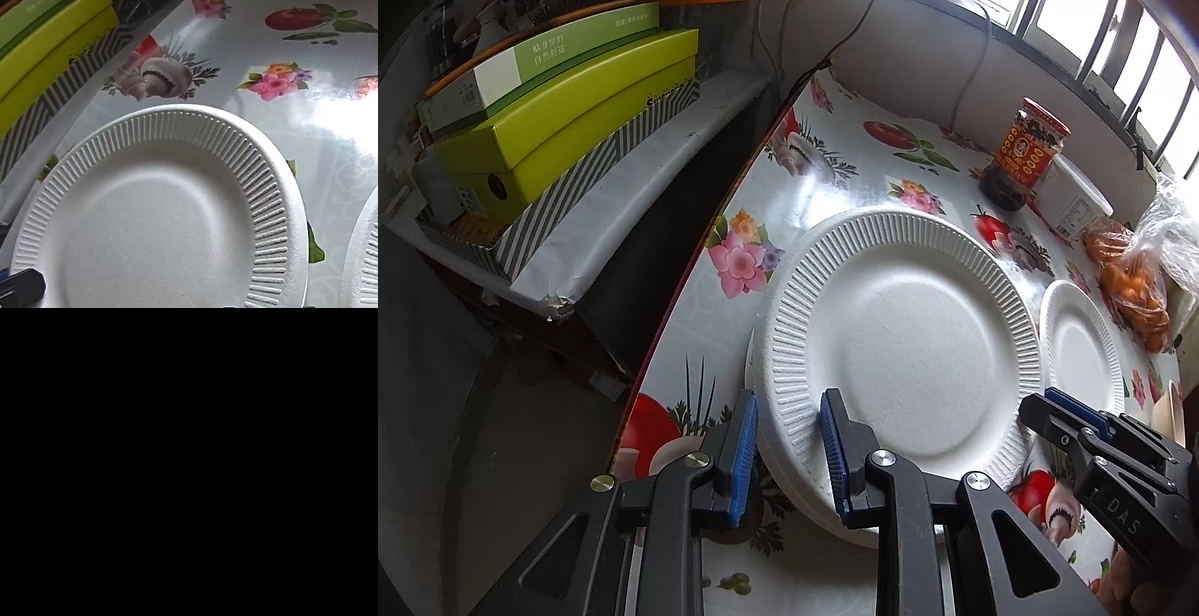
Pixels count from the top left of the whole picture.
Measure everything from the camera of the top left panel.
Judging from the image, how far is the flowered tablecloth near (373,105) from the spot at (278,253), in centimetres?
Straight line: 14.3 cm.
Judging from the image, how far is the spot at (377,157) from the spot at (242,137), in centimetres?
Straight line: 8.3 cm.
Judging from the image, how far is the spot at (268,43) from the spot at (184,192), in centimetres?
Straight line: 21.0 cm.
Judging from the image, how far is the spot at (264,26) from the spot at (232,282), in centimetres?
Straight line: 30.2 cm.
